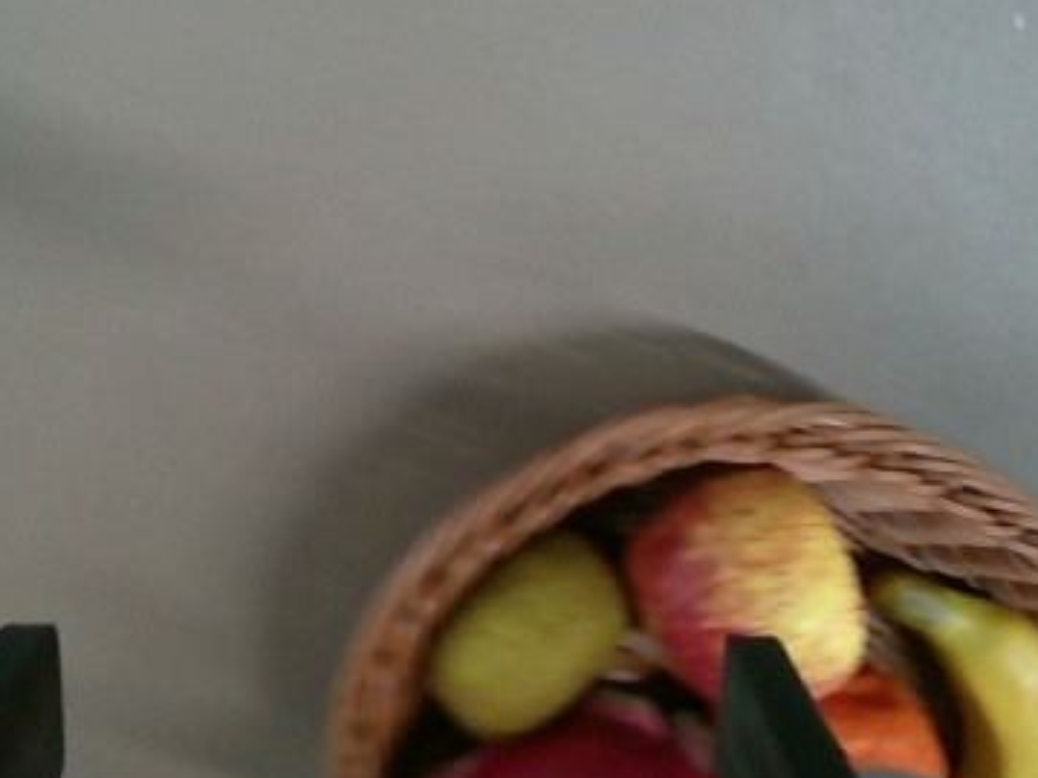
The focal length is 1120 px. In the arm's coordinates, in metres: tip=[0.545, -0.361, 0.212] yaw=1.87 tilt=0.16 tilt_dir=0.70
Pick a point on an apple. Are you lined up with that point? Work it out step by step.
Apple: at (750, 576)
Spot straight below the gripper: (391, 321)
Gap right in the image: about 0.095 m
Gap up in the image: about -0.054 m
Image right, in the arm's axes = (cos(yaw), sin(yaw)) = (cos(1.87), sin(1.87)) = (-0.295, 0.956)
Image up, in the arm's axes = (-sin(yaw), cos(yaw)) = (-0.956, -0.295)
Move = gap right * image right + gap up * image up = 0.095 * (-0.295, 0.956) + (-0.054) * (-0.956, -0.295) = (0.024, 0.107) m
Goal = tip + move = (0.545, -0.361) + (0.024, 0.107) = (0.569, -0.254) m
Length of the move = sqrt(0.024^2 + 0.107^2) = 0.110 m
Lined up (within 0.02 m)? 0.110 >= 0.02, so no
